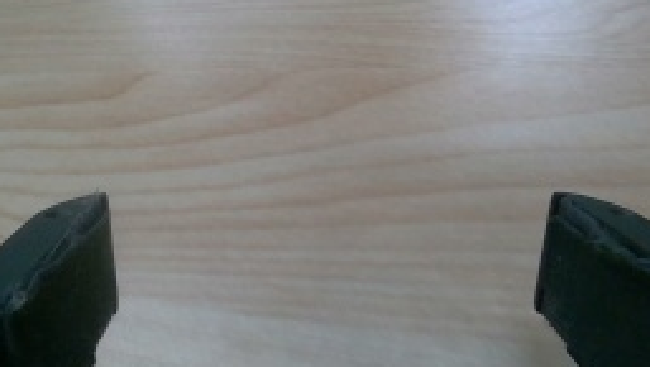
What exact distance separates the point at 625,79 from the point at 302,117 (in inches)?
3.49

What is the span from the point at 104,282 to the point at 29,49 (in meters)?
0.17

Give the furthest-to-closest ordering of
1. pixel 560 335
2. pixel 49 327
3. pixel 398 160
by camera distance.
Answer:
pixel 398 160 > pixel 560 335 > pixel 49 327

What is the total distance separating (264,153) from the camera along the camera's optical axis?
160mm

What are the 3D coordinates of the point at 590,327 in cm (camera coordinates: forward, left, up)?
(8.4, -3.9, -2.1)

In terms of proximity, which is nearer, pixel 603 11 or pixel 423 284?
pixel 423 284

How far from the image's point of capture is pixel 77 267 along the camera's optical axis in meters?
0.08

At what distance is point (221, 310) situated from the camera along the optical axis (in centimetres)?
13.0

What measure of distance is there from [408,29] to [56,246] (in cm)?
14.0

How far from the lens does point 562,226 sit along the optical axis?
0.293ft

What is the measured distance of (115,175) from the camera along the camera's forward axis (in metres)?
0.17

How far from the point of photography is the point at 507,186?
139 millimetres

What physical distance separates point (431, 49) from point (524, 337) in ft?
0.31

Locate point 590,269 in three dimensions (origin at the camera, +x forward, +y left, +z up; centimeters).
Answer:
(8.4, -3.9, -1.3)

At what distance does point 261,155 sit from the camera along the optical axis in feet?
0.52

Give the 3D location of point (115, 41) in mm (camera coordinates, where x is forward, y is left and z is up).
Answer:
(213, 83, 56)

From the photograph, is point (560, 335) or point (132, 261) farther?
point (132, 261)

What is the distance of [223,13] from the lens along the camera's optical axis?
21.0 centimetres

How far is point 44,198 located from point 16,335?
0.378 feet

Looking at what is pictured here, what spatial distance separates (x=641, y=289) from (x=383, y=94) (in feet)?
0.34

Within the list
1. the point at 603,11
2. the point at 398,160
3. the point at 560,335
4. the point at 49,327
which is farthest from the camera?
the point at 603,11

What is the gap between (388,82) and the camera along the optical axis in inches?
6.68

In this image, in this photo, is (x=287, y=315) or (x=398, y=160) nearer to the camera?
(x=287, y=315)
